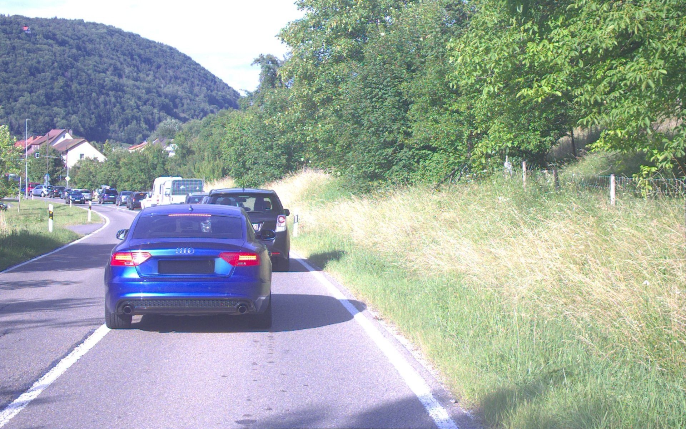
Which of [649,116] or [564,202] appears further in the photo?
[564,202]

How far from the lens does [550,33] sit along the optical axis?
2180 centimetres

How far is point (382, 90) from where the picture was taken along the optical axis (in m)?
45.8

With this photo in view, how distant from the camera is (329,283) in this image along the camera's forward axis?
20939 millimetres

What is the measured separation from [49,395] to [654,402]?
4.42 meters

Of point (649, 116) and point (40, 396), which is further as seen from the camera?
point (649, 116)

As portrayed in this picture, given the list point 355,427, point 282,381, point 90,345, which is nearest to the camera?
point 355,427

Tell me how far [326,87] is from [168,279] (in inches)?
1567

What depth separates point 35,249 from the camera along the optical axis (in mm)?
27689

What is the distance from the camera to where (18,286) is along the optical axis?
19695 mm

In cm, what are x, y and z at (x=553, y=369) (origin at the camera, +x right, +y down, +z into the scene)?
(169, 126, 971)

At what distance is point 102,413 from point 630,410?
3.59m

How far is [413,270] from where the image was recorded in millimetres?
21507

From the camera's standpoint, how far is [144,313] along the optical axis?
12747 mm

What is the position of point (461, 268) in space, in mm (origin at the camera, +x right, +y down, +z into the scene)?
(1798, 870, 18303)

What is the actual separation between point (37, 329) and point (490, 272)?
20.8 feet

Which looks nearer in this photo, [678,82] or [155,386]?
[155,386]

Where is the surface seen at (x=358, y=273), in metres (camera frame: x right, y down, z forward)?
(0.31, 1.09, 21.13)

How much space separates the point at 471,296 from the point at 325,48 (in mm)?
38347

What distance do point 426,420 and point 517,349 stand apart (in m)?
2.37

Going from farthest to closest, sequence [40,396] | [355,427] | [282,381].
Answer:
1. [282,381]
2. [40,396]
3. [355,427]

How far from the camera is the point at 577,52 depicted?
2017 centimetres

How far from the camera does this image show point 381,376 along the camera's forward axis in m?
10.3
